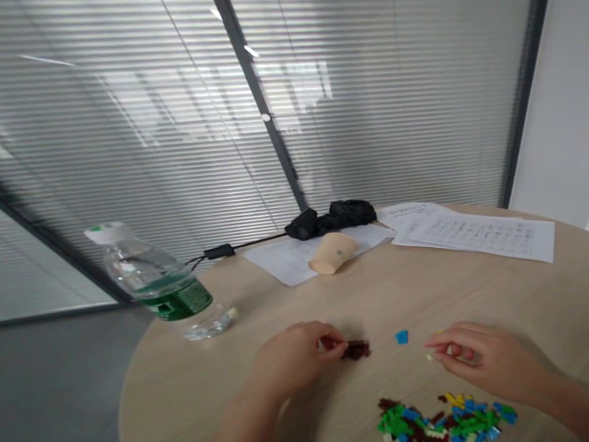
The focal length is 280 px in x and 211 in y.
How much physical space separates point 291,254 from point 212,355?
0.288 meters

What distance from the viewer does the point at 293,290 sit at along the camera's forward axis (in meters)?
0.507

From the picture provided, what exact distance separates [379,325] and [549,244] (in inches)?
16.16

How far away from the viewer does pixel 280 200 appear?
11.881 feet

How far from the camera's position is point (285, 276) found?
0.554 m

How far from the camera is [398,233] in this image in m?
0.616

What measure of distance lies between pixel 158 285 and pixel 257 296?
0.162m

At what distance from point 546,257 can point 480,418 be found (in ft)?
1.251

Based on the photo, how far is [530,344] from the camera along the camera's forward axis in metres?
0.248

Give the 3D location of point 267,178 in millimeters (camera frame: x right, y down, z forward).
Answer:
(-283, -697, 3959)

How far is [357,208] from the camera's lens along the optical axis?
69.1 cm

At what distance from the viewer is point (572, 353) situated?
217 millimetres

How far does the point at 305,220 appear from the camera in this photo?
26.81 inches

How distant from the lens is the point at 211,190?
142.07 inches

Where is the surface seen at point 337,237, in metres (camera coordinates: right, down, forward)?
(0.080, 0.040, 0.554)

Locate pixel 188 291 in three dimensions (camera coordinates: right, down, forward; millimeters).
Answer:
(-125, 120, 409)

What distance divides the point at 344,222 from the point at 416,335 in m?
0.417
